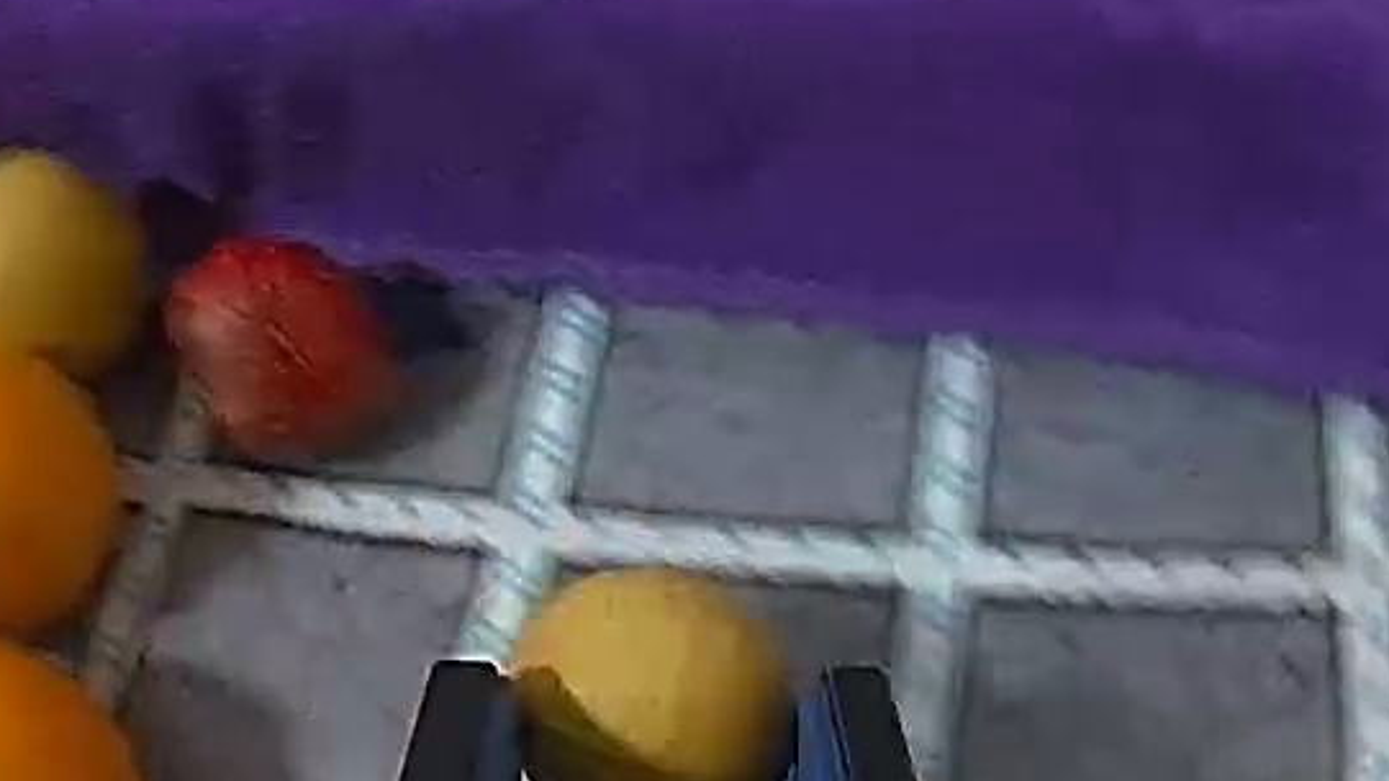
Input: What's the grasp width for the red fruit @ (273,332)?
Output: 21 mm
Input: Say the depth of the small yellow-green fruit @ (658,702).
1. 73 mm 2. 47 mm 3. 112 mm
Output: 3
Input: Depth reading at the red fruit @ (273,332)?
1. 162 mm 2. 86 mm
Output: 1
